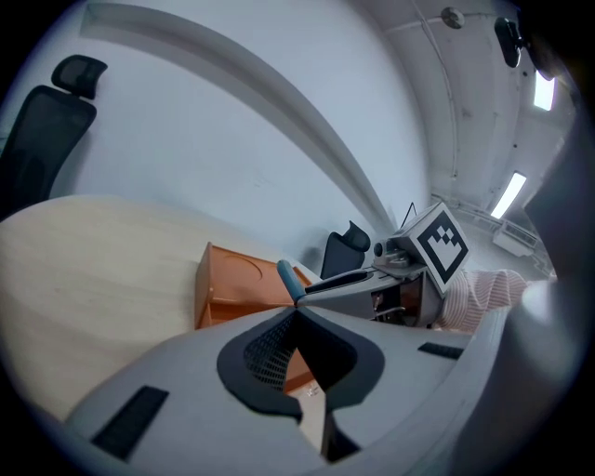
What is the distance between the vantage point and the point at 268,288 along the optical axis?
0.25 metres

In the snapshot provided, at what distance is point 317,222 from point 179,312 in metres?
1.00

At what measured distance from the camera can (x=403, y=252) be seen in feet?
0.43

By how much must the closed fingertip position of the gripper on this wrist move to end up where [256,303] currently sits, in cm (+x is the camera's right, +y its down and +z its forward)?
(-6.7, 4.8, 8.4)

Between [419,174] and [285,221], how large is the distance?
2144 millimetres

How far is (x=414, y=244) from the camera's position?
0.10 m

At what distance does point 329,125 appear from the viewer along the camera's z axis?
0.63 metres

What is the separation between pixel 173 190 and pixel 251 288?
0.65 meters

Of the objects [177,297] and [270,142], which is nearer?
[177,297]

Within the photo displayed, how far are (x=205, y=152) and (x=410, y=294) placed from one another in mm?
803

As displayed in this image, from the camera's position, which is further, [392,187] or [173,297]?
[392,187]

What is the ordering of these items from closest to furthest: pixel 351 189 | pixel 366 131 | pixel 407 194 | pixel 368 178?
1. pixel 366 131
2. pixel 368 178
3. pixel 351 189
4. pixel 407 194

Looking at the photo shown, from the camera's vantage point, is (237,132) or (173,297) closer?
(173,297)

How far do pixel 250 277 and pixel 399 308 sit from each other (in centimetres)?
23.2

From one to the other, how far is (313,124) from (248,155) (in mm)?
411

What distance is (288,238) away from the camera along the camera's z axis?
0.99 meters

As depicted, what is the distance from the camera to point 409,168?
131.1 cm

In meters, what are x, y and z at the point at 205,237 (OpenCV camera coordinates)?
(-0.313, 0.006, 0.443)

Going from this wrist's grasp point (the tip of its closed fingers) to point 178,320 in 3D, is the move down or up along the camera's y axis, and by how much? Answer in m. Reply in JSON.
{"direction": "down", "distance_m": 0.072}

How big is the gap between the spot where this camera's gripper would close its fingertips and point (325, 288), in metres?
0.08

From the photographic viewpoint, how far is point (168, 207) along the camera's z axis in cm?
46.8

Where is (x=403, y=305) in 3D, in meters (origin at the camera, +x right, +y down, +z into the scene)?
(0.112, 0.072, 0.115)

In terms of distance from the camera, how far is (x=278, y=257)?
0.68 m

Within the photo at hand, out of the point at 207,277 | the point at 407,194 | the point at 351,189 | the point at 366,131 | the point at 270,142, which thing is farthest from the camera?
the point at 407,194

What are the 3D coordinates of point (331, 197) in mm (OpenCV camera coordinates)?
(277, -298, 1045)

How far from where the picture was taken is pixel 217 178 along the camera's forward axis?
0.60 meters

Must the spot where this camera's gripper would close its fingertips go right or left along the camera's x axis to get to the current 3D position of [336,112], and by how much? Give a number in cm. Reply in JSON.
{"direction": "right", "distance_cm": 21.4}
